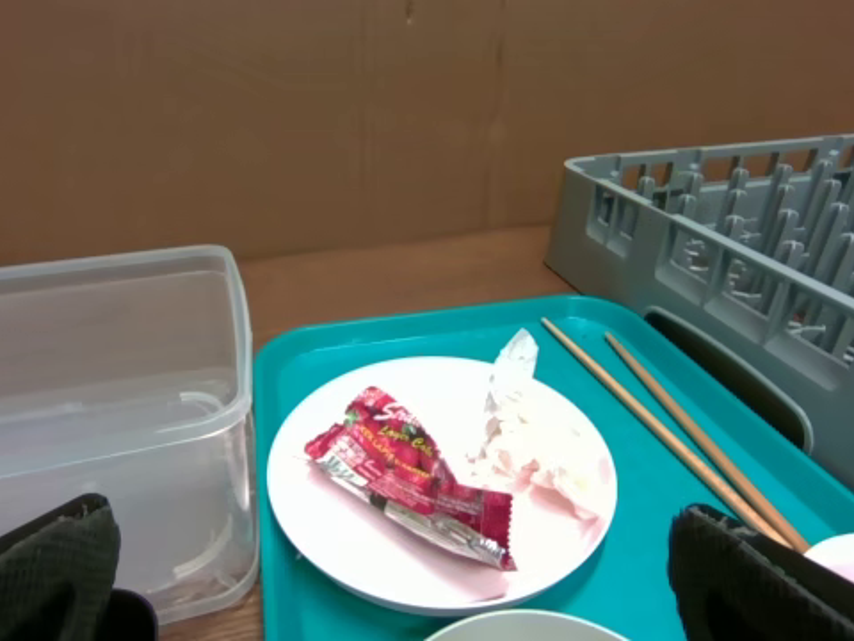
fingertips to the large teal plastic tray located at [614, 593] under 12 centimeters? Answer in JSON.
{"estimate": false}

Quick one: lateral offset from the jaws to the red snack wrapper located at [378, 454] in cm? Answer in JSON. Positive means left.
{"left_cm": 1.0}

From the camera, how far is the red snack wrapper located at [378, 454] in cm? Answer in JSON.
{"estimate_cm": 32.3}

